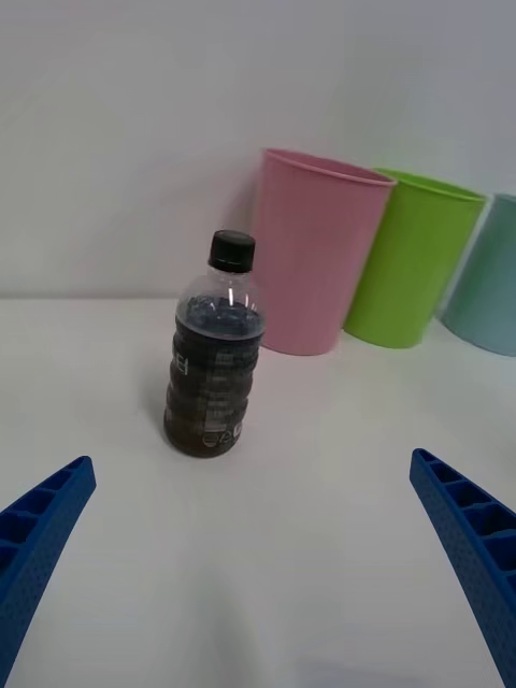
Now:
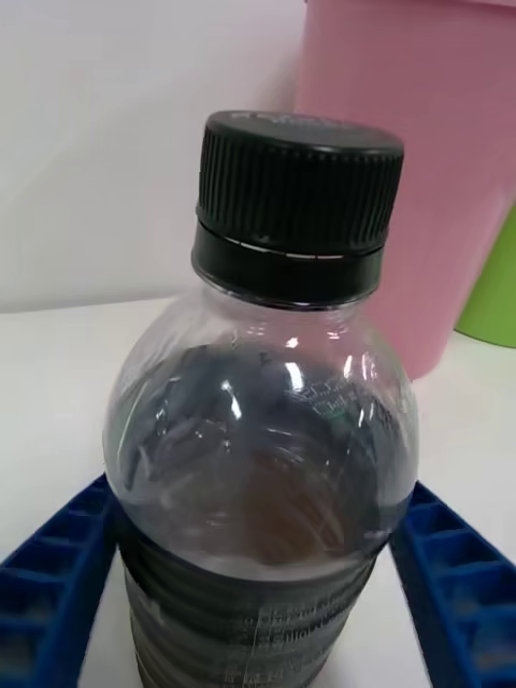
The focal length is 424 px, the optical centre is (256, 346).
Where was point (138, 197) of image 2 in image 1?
[161, 239]
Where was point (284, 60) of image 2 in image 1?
[251, 171]
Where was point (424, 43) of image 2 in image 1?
[306, 187]
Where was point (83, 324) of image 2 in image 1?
[121, 310]
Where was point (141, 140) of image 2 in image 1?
[167, 208]
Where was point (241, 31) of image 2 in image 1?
[227, 156]
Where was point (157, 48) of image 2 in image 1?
[181, 163]
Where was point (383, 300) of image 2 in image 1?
[293, 304]
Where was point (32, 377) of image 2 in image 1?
[97, 333]
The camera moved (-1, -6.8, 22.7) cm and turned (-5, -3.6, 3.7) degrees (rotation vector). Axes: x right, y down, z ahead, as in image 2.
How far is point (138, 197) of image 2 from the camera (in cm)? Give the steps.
Match in image 1: (161, 239)
Lens distortion: small
Without the rotation = (161, 239) rotated by (5, 3.6, -3.7) degrees = (179, 206)
Disparity in x = 179 - 138 = 41 px
Pixels from centre = 179 - 256 = -77 px
Depth = (focal length · move right - pixels from centre · move ahead) / disparity = (424 · (-1) - (-77) · 22.7) / 41 = (-424 - (-1747.9)) / 41 = 1323.9 / 41 = 32.3 cm
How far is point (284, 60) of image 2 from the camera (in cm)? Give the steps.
Match in image 1: (251, 171)
Lens distortion: small
Without the rotation = (251, 171) rotated by (5, 3.6, -3.7) degrees = (265, 126)
Disparity in y = 126 - 60 = 66 px
Pixels from centre = 126 - 346 = -220 px
Depth = (focal length · move down - pixels from centre · move ahead) / disparity = (424 · (-6.8) - (-220) · 22.7) / 66 = (-2883.2 - (-4994)) / 66 = 2110.8 / 66 = 32.0 cm
